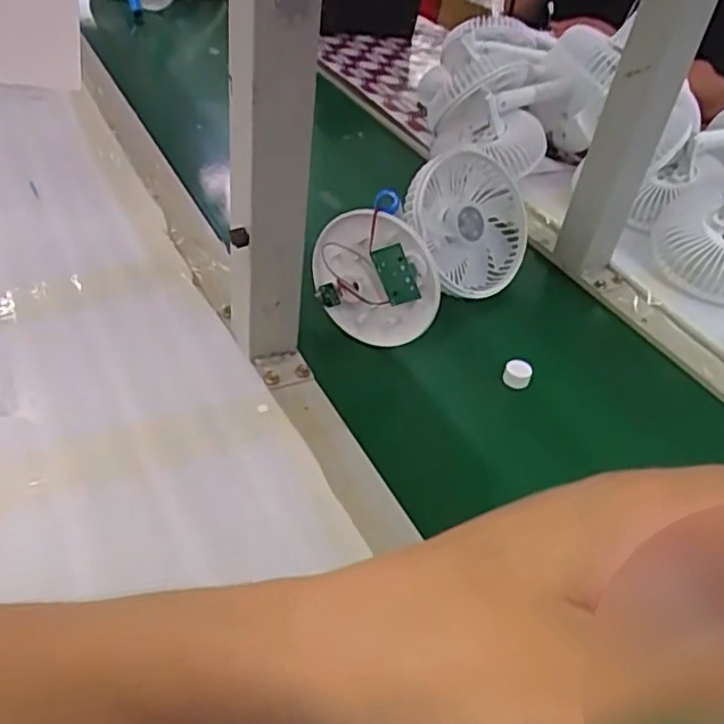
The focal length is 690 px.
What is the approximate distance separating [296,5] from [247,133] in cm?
7.4

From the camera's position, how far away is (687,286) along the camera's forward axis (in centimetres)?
64.8

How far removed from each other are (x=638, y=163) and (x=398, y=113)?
1.348ft

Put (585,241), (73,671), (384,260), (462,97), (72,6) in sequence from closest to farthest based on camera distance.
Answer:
(73,671) → (72,6) → (384,260) → (585,241) → (462,97)

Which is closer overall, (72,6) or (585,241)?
(72,6)

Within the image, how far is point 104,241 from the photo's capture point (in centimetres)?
72.5

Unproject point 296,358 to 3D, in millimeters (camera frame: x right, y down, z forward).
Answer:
(-51, -3, 540)

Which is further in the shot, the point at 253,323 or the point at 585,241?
the point at 585,241

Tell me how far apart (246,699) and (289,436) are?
299 mm

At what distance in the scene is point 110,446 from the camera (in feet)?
1.422

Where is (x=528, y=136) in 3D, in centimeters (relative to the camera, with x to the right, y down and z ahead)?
(18.1, -24.6, 75.1)

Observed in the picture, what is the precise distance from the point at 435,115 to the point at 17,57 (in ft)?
1.514

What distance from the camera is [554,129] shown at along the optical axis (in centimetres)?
82.8

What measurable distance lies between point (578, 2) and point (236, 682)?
123.5cm

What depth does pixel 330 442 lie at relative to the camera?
499mm

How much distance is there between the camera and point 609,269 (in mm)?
676

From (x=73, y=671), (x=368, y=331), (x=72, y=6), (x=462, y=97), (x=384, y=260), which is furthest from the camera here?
(x=462, y=97)

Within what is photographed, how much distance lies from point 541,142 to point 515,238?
0.547ft

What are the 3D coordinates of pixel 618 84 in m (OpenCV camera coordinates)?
(0.209, -0.226, 0.564)

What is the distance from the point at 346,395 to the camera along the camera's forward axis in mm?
724

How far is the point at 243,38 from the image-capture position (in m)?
0.356

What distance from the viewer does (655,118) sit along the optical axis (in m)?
0.574
